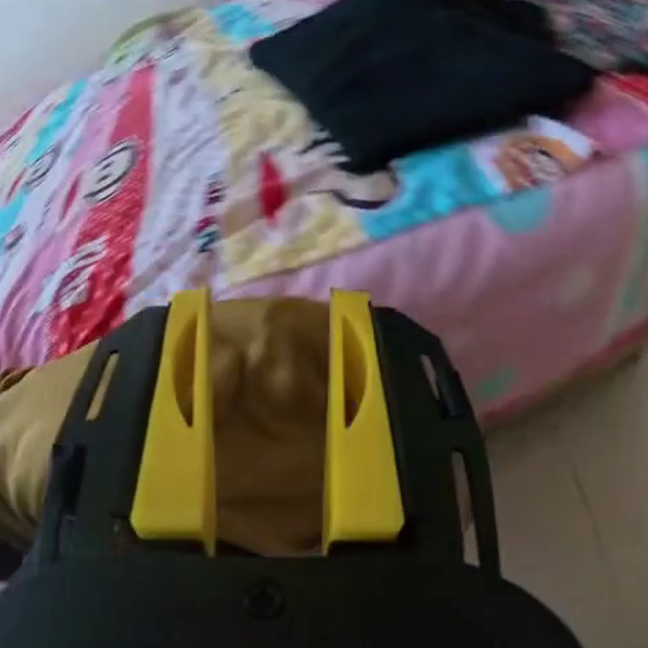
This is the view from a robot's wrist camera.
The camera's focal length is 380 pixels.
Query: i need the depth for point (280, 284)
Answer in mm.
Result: Depth: 255 millimeters.
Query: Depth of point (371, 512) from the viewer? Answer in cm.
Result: It's 6 centimeters away.
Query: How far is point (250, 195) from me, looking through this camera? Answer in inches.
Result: Roughly 12 inches.
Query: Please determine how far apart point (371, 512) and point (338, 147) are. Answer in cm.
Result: I get 33 centimeters.
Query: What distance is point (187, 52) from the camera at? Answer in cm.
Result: It's 69 centimeters away.
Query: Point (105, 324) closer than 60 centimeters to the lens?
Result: Yes
